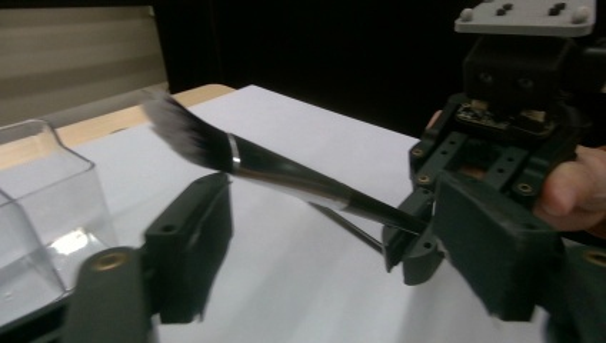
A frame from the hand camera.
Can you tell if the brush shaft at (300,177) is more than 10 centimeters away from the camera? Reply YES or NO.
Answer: NO
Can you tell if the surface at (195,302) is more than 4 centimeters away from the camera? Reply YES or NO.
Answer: YES
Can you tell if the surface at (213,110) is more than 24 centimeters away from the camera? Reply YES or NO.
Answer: YES
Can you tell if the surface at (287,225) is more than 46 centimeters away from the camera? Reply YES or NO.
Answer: NO
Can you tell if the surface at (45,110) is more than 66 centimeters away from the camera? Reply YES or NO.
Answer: YES
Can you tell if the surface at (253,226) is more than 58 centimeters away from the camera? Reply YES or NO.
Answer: NO
